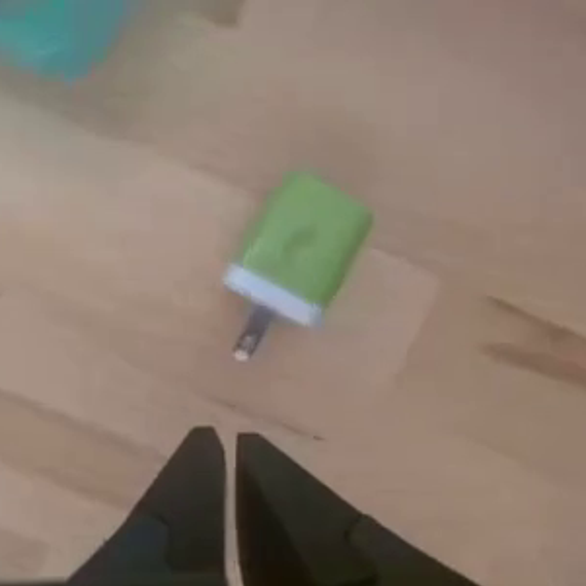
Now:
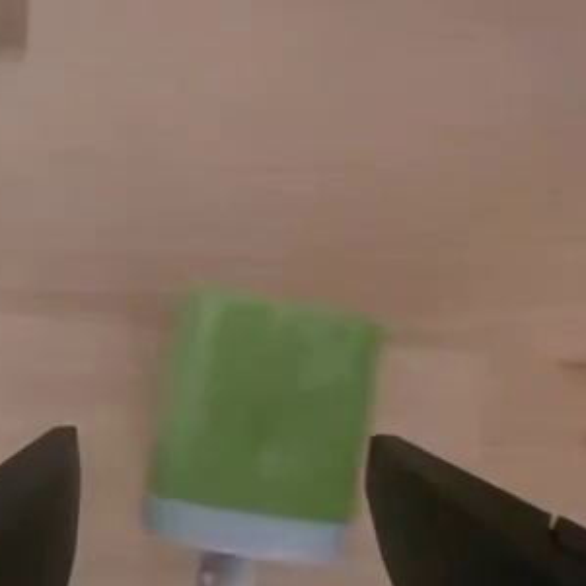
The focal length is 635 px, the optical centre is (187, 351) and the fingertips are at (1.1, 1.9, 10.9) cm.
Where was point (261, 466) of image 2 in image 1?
[291, 262]
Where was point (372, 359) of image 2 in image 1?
[364, 232]
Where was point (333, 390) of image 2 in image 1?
[338, 235]
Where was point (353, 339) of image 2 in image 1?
[357, 216]
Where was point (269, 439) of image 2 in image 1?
[301, 249]
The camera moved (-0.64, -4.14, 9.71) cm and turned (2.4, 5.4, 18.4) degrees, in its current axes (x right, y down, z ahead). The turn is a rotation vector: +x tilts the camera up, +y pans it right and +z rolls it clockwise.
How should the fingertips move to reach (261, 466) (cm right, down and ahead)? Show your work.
In image 1: (291, 262)
Lens distortion: small
Without the rotation = (291, 262) rotated by (-2.4, -5.4, -18.4) degrees = (202, 271)
Shift in y = 271 − 466 = -195 px
Pixels from centre = 271 − 351 = -80 px
Depth = (focal length × move down − pixels from centre × move ahead) / shift = (635 × (-4.14) − (-80) × 9.71) / (-195) = (-2628.9 − (-776.8)) / (-195) = -1852.1 / (-195) = 9.5 cm
Right of the camera = (x − centre x) × depth / focal length = (261 − 187) × 9.5 / 635 = 1.1 cm
Down from the camera = (y − centre y) × depth / focal length = (466 − 351) × 9.5 / 635 = 1.7 cm
Offset = (right, down, depth) − fingertips = (1.1, 1.7, 9.5) − (1.1, 1.9, 10.9) = (0.0, -0.2, -1.4) cm
Between the fingers? yes
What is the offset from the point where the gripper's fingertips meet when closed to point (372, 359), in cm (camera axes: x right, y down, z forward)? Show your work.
In image 1: (364, 232)
Lens distortion: small
Without the rotation = (364, 232) rotated by (-2.4, -5.4, -18.4) degrees = (260, 222)
Shift in y = 222 − 359 = -137 px
Pixels from centre = 222 − 351 = -129 px
Depth = (focal length × move down − pixels from centre × move ahead) / shift = (635 × (-4.14) − (-129) × 9.71) / (-137) = (-2628.9 − (-1252.59)) / (-137) = -1376.31 / (-137) = 10.0 cm
Right of the camera = (x − centre x) × depth / focal length = (372 − 187) × 10.0 / 635 = 2.9 cm
Down from the camera = (y − centre y) × depth / focal length = (359 − 351) × 10.0 / 635 = 0.1 cm
Offset = (right, down, depth) − fingertips = (2.9, 0.1, 10.0) − (1.1, 1.9, 10.9) = (1.8, -1.8, -0.9) cm
Between the fingers? no
